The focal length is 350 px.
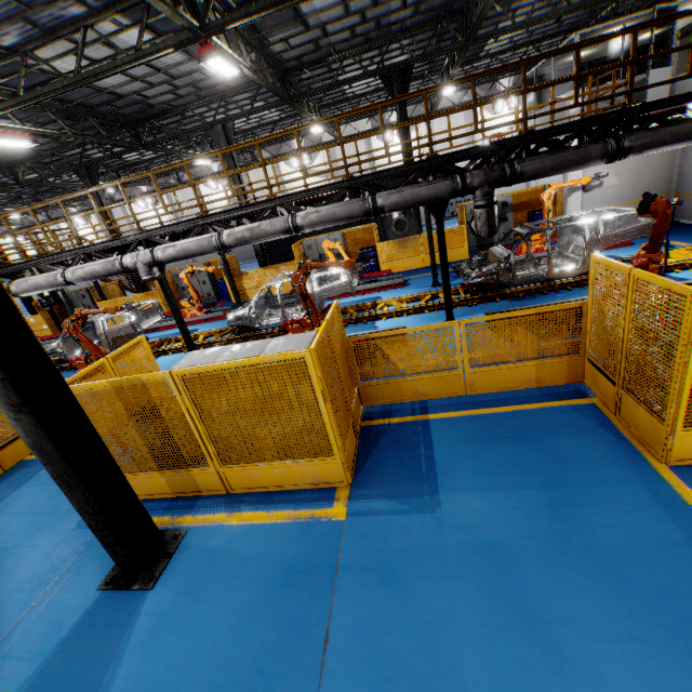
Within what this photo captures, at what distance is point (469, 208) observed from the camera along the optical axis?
53.2ft

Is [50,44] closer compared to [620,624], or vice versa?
[620,624]

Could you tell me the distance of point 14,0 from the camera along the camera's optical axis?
7.43m

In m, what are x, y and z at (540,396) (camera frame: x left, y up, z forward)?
(-3.35, -0.87, 5.98)

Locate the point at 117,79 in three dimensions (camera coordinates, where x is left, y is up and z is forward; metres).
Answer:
(7.96, 9.27, 12.04)

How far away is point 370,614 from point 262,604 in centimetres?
123

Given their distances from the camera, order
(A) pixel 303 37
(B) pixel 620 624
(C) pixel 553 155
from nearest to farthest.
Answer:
(B) pixel 620 624 → (C) pixel 553 155 → (A) pixel 303 37

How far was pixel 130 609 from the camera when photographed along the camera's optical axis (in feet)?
13.5

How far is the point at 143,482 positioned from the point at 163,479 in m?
0.41

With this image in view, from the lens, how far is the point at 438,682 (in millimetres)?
2918

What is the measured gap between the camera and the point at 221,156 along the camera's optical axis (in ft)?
28.1

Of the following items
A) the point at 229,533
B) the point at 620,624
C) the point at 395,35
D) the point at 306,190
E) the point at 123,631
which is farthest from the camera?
the point at 395,35

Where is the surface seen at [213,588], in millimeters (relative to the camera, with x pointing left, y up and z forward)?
(1578, -2891, 4121)

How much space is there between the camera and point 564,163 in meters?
7.21

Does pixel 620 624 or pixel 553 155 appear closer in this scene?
pixel 620 624

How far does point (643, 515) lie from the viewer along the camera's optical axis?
3787 mm

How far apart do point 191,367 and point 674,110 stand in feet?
38.4

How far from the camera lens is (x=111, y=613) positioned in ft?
13.5

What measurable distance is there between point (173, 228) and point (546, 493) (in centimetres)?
1020

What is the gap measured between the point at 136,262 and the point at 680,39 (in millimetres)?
34307

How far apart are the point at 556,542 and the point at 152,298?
20494 mm

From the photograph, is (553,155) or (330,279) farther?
(330,279)

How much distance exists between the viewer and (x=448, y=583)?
142 inches
